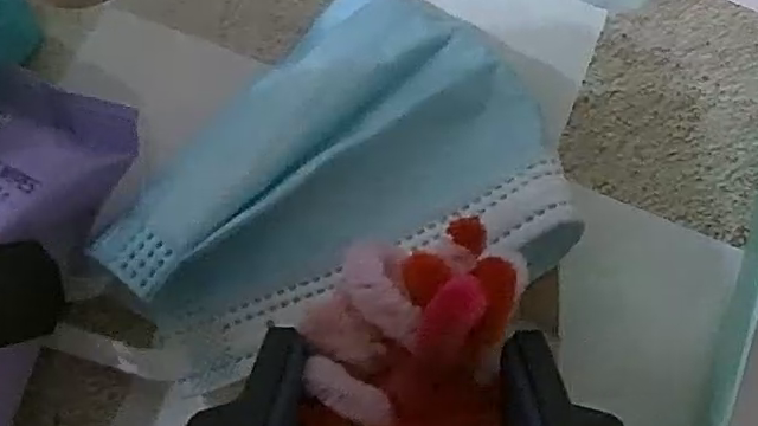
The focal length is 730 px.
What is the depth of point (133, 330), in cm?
14.5
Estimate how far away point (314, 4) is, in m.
0.181
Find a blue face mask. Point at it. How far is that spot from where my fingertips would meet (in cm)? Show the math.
Where the fingertips would meet: pixel (403, 358), depth: about 12.9 cm
Blue face mask: pixel (393, 127), depth: about 14.3 cm
Forward = object depth - fingertip depth = 14.3 - 12.9 = 1.4 cm
Right of the fingertips: about -0.2 cm
Down from the fingertips: about -4.2 cm
Total distance = sqrt(forward^2 + right^2 + down^2) = sqrt(1.4^2 + (-0.2)^2 + (-4.2)^2) = 4.4 cm
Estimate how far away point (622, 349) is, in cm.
14.2
